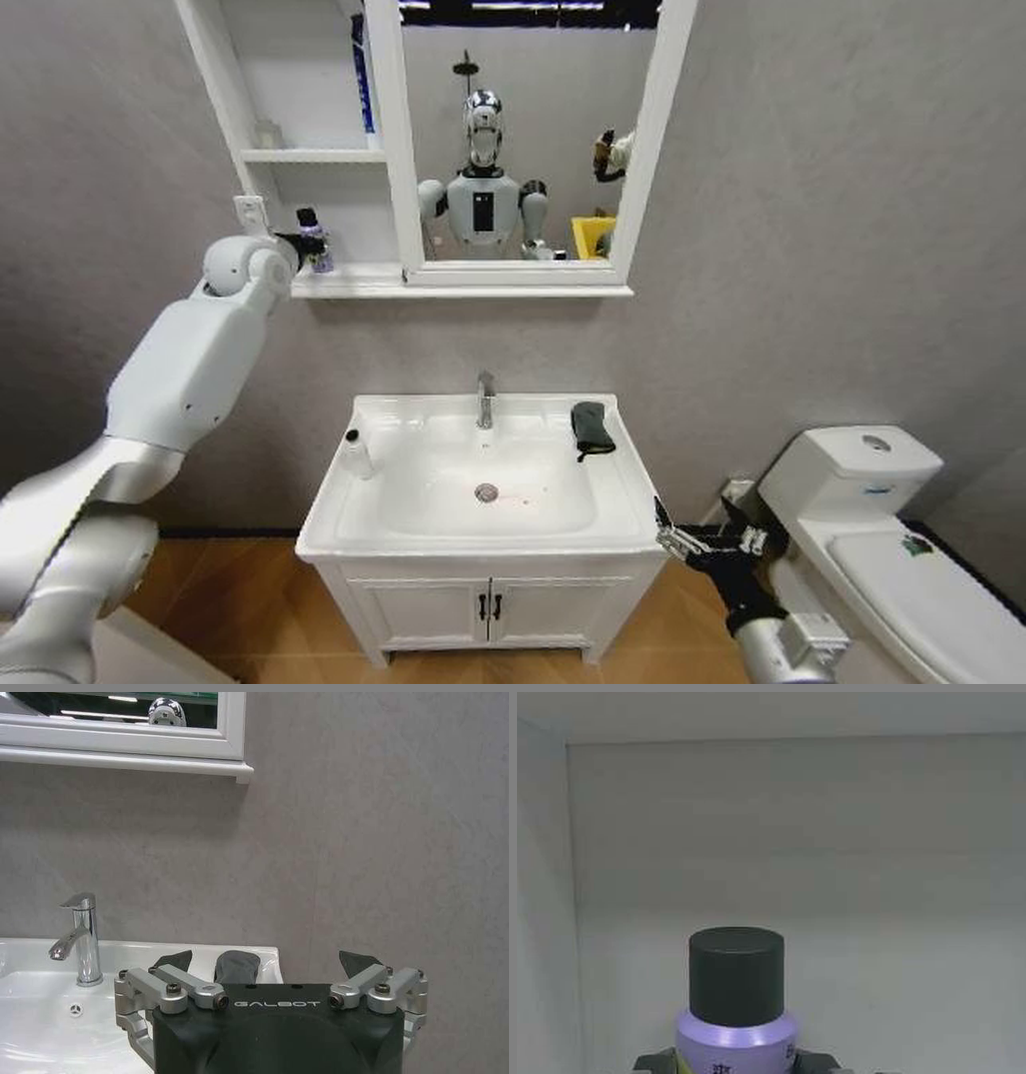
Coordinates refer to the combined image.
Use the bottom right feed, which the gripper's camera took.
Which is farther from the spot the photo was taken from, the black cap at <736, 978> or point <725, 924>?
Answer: Point <725, 924>
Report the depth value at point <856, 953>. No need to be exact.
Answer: 264 mm
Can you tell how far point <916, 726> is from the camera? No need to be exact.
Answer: 234 mm
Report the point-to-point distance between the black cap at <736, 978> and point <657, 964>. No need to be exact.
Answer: 87 mm
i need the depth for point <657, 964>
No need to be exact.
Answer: 259 mm
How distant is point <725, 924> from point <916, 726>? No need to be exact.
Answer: 118 mm
